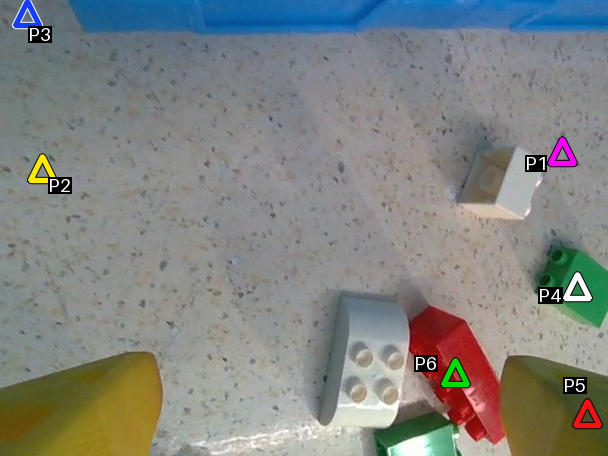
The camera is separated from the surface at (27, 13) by 7.4 inches.
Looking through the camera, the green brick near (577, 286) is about 9.9 inches away.
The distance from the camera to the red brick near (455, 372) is 8.4 inches.
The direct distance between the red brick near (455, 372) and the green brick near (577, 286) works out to 3.8 inches.
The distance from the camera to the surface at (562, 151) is 10.3 inches.
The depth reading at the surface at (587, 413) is 2.6 inches.
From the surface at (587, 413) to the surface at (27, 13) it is 9.0 inches.
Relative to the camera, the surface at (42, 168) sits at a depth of 7.6 inches.
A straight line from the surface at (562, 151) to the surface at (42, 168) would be 10.6 inches long.
